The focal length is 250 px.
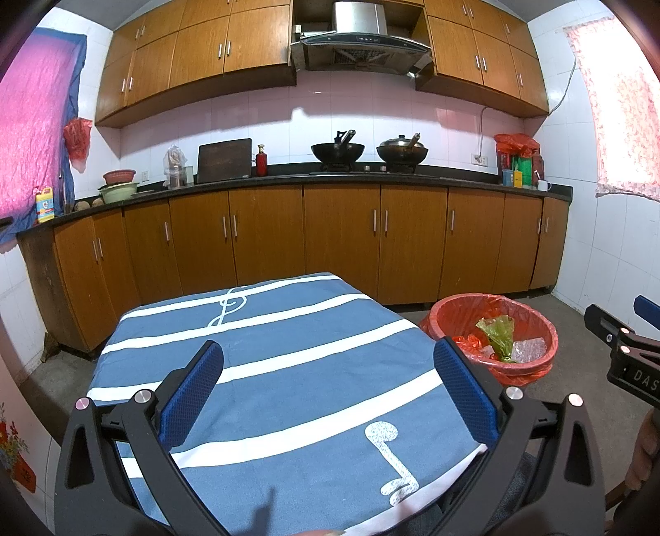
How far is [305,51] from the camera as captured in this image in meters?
1.12

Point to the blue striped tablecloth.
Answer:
(268, 342)

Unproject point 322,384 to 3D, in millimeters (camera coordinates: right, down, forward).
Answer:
(-9, 147, 300)

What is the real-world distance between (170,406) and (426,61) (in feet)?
6.23

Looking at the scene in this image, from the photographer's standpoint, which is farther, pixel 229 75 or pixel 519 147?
pixel 519 147

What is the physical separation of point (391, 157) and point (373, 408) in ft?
4.62

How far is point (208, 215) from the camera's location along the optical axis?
1.20 m

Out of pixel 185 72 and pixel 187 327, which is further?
pixel 185 72

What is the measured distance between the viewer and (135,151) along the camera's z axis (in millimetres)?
1521

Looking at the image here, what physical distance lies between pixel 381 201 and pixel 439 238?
385 mm

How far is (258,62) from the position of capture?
108.4 centimetres

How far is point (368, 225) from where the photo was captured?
4.091 feet

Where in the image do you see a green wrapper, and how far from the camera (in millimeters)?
[497, 334], 402 millimeters

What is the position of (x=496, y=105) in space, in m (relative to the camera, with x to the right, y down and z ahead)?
(1.337, -1.306, 1.393)

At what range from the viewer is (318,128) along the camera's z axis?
157.3cm

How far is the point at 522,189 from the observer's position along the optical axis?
1.17 metres

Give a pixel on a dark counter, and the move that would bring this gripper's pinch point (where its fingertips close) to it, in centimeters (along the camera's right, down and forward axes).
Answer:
(289, 179), offset (-19.1, -45.4, 102.0)

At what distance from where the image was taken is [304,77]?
1441 mm

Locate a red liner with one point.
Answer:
(437, 322)

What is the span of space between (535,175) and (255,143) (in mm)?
2121

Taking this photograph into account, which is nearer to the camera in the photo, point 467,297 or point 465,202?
point 467,297
